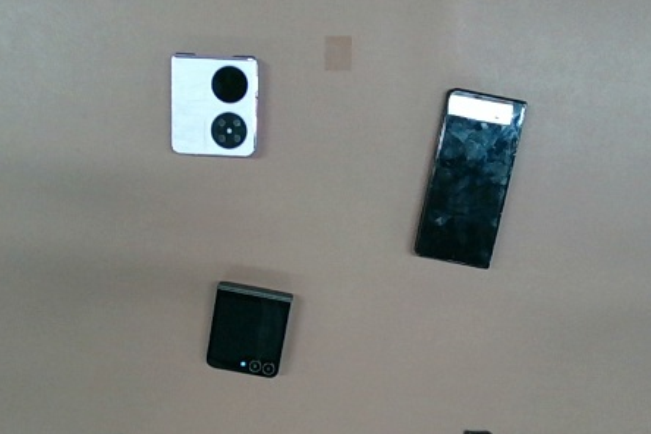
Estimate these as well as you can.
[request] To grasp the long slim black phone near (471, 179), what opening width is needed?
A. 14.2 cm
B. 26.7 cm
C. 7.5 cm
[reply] C.
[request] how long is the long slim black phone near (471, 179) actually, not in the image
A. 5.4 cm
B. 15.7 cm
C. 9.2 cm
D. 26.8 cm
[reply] B.
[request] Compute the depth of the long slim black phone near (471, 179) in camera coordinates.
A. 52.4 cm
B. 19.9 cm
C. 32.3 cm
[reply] A.
